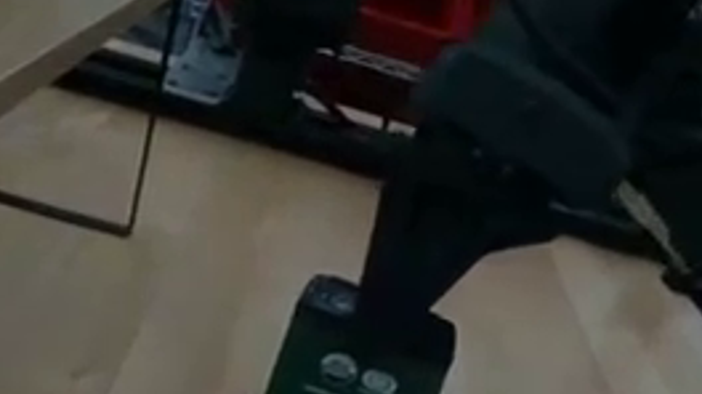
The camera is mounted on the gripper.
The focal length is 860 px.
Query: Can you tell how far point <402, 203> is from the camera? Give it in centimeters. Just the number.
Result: 28.4
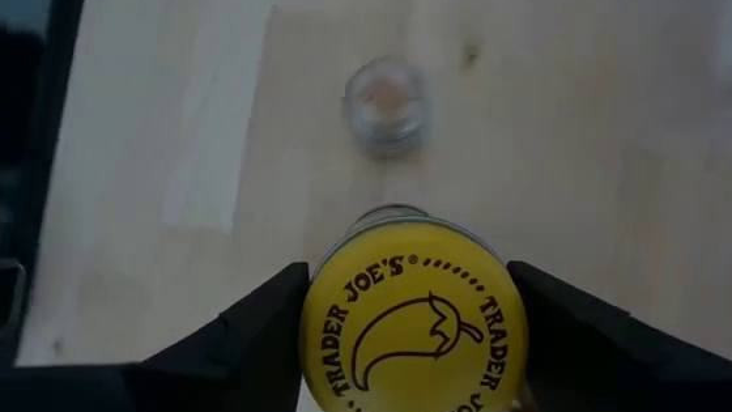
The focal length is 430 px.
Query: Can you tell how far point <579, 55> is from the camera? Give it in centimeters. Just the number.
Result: 23.9
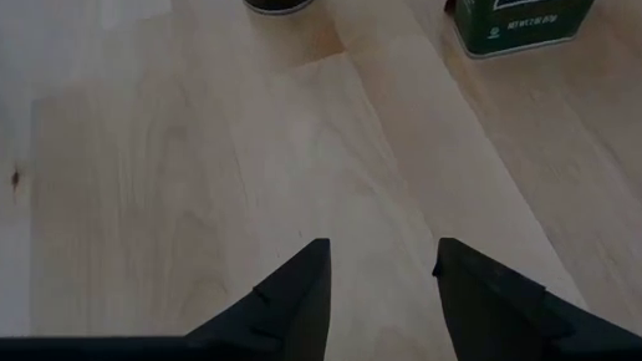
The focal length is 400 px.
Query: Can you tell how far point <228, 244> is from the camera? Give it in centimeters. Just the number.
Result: 17.8
